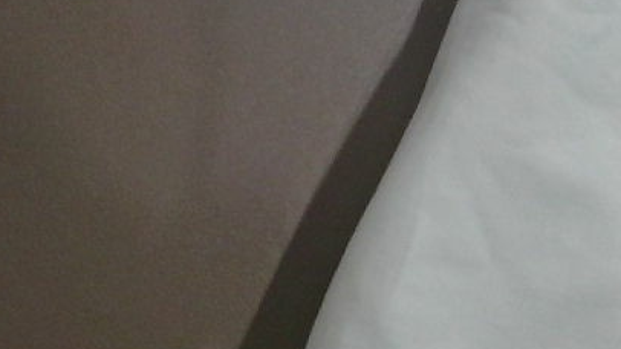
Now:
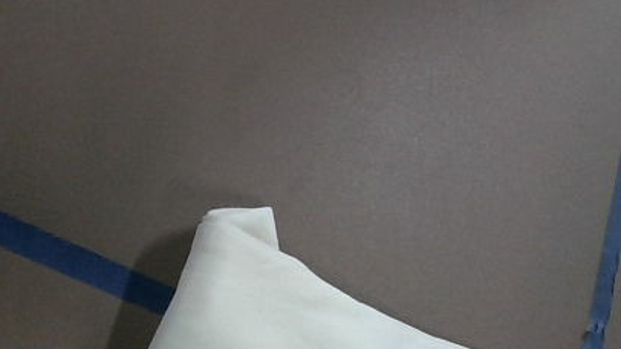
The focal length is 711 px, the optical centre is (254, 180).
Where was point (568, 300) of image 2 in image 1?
out of view
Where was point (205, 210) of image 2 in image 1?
out of view
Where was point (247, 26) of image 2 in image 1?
out of view
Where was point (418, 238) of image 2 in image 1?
out of view
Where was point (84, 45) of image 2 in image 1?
out of view
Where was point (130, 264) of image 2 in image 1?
out of view
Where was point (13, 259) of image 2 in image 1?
out of view
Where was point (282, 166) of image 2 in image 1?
out of view
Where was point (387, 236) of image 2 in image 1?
out of view
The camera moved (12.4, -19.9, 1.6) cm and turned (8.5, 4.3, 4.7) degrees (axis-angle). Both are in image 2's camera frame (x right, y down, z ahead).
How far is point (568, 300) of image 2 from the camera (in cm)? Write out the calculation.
Same point in image 1: out of view, so can't triangulate
Estimated depth: about 29.0 cm
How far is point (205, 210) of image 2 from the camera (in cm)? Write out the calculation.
Same point in image 1: out of view, so can't triangulate
Estimated depth: about 24.7 cm
